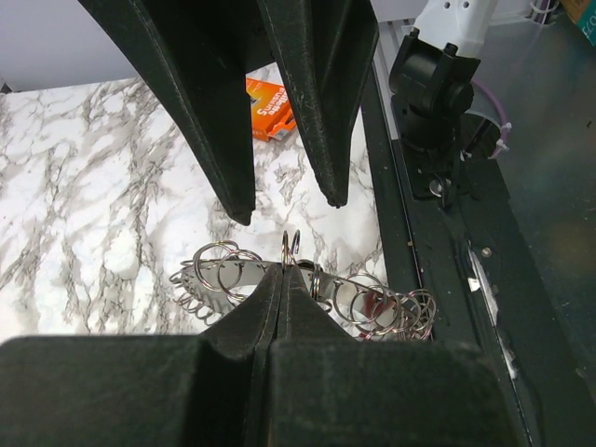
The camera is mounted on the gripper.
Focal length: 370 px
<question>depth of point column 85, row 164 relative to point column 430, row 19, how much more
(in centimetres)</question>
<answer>I'd say 20.2 centimetres.</answer>
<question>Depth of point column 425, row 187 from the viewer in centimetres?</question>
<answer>The depth is 46.4 centimetres.</answer>
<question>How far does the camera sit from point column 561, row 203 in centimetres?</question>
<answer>Approximately 43.2 centimetres.</answer>
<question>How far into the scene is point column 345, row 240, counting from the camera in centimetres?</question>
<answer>The camera is 44.3 centimetres from point column 345, row 240.</answer>
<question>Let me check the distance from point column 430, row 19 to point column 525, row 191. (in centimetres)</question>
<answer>About 23.6 centimetres apart.</answer>
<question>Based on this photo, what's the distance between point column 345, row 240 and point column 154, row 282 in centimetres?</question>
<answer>About 23.8 centimetres apart.</answer>
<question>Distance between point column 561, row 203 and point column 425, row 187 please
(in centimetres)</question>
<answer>15.8 centimetres or so.</answer>
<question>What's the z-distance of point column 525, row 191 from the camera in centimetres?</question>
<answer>It's roughly 44.8 centimetres from the lens.</answer>
